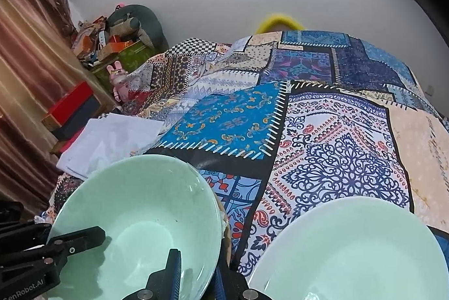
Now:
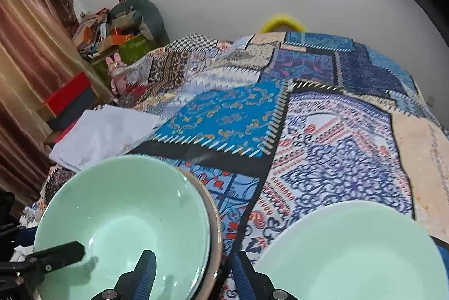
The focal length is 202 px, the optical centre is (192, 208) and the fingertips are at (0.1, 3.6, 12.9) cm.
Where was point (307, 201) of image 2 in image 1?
[307, 199]
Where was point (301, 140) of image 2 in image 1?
[301, 140]
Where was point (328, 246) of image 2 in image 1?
[327, 241]
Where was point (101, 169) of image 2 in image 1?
[115, 170]
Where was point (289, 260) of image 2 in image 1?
[291, 255]
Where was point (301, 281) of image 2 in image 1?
[301, 277]
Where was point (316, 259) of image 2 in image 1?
[317, 253]
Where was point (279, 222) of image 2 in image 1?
[282, 220]
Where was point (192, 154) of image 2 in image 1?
[197, 159]
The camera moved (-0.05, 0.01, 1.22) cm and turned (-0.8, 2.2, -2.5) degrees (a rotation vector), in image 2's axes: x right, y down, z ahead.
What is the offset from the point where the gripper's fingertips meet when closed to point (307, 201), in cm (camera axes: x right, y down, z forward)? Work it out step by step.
Match in image 1: (307, 199)
Lens distortion: too large to triangulate
Depth by eye ≈ 15.3 cm
Right of the camera ≈ 9.8 cm
Down from the camera ≈ -0.5 cm
Offset = (right, down, depth) − fingertips = (9.8, -0.5, 15.3) − (0.1, 3.6, 12.9) = (9.7, -4.1, 2.4) cm
If I closed now, would that point be between the fingertips? no
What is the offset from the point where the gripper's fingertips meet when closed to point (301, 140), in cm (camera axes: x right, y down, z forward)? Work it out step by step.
Match in image 1: (301, 140)
Lens distortion: too large to triangulate
Depth by eye ≈ 19.8 cm
Right of the camera ≈ 12.6 cm
Down from the camera ≈ -7.8 cm
Offset = (right, down, depth) − fingertips = (12.6, -7.8, 19.8) − (0.1, 3.6, 12.9) = (12.5, -11.4, 6.9) cm
If I closed now, would that point be between the fingertips? no
